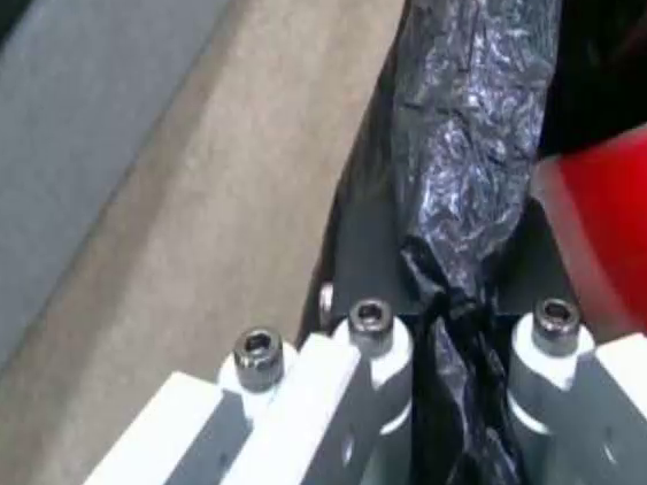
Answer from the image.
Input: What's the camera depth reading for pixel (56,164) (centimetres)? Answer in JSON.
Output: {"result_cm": 50.9}
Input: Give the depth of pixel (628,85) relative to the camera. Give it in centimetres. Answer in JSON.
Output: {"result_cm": 16.5}
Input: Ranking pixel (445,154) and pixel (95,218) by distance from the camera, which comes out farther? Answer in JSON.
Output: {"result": "pixel (95,218)"}
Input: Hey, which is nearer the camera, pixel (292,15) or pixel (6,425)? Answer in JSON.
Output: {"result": "pixel (6,425)"}
